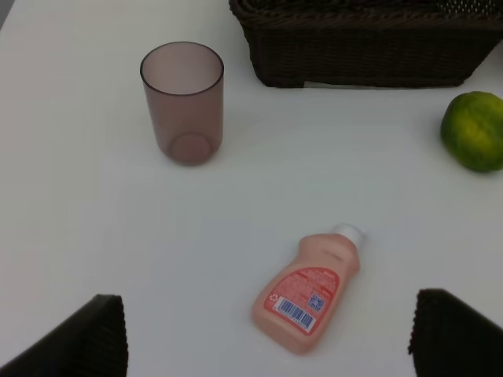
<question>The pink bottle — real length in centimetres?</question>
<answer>About 11.4 centimeters</answer>
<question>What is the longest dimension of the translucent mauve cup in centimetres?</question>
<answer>About 11.1 centimeters</answer>
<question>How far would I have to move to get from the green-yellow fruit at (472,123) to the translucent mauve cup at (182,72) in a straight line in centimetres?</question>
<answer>About 27.4 centimeters</answer>
